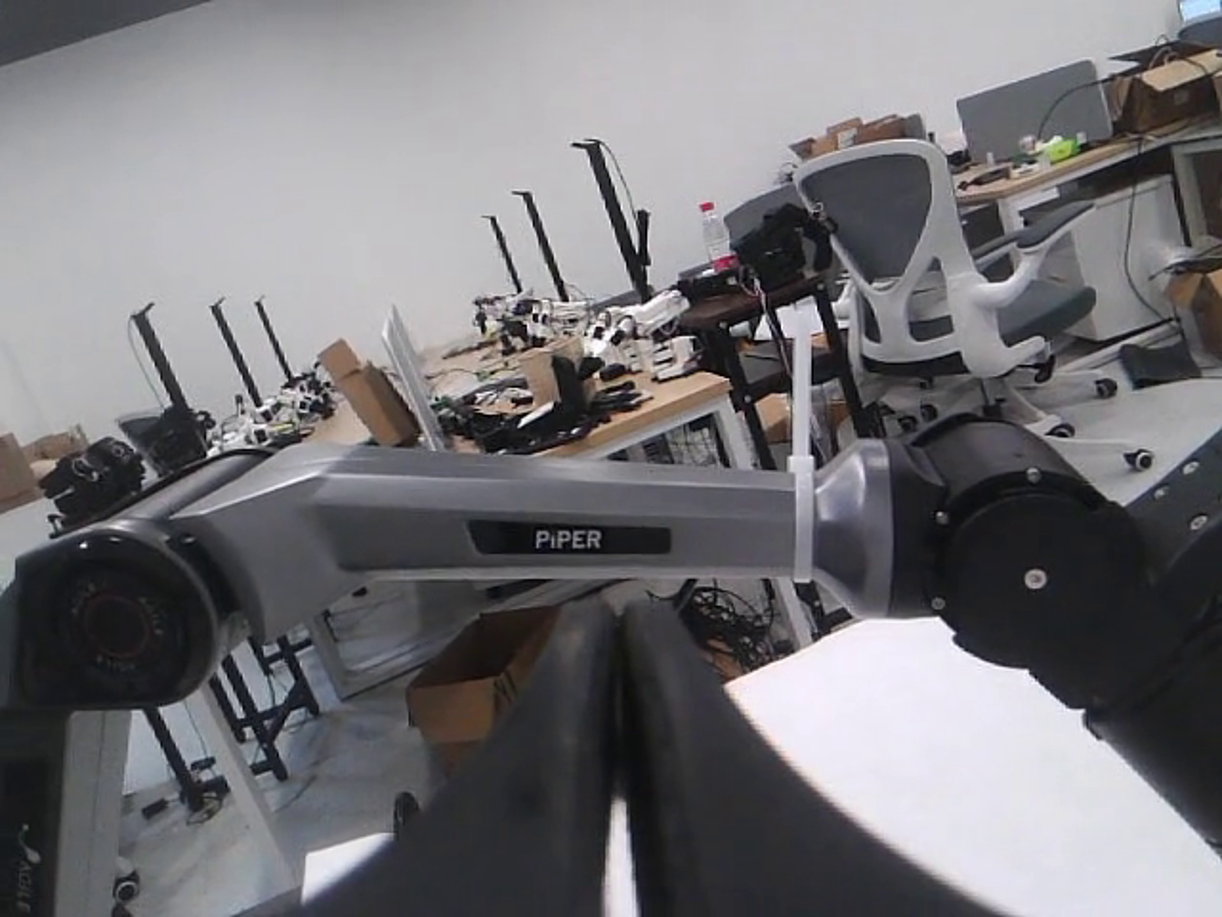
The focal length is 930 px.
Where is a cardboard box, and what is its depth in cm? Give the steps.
Location: (493, 650)
Opposite edges: (423, 734), (550, 607)
Apparent size = √((550 − 423)² + (734 − 607)²) = 180 px
Real size ≈ 42.8 cm
Distance from the camera = focal length × real size / apparent size = 930 × 42.8 / 180 = 221.1 cm
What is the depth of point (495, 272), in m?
4.77
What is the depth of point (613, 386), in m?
2.08
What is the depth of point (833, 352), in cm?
218.7
